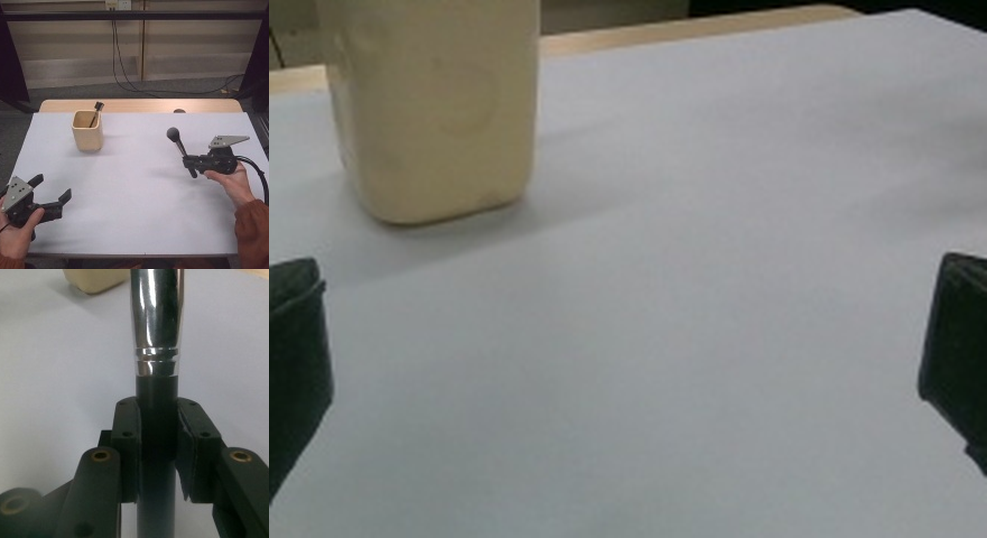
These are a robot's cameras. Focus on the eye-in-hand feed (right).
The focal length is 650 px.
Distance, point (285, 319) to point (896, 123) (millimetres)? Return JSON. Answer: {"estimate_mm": 444}
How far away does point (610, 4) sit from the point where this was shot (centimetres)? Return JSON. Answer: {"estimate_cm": 177.1}
